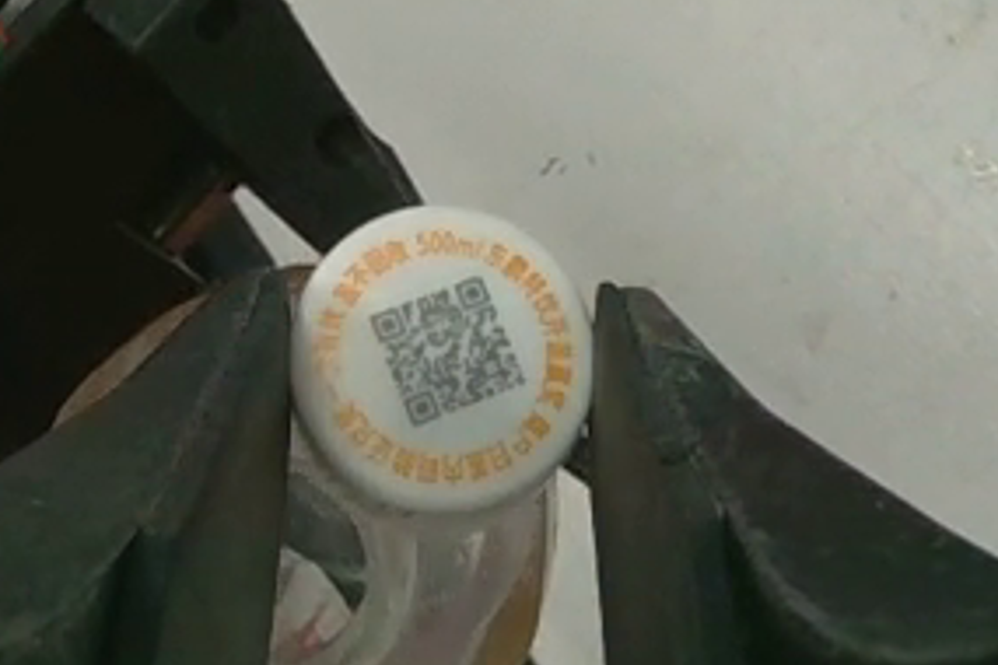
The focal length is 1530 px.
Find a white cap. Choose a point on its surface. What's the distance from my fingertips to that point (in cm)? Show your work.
Where the fingertips would meet: at (437, 303), depth ≈ 14.9 cm
White cap: at (442, 330), depth ≈ 13.9 cm
Forward = object depth − fingertip depth = 13.9 − 14.9 = -1.0 cm
Right of the fingertips ≈ 0.1 cm
Down from the fingertips ≈ 0.1 cm
Total distance = √(forward² + right² + down²) = √((-1.0)² + 0.1² + 0.1²) = 1.0 cm
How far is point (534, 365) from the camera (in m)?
0.139
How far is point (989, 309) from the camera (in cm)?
51.0
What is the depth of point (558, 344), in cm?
14.0
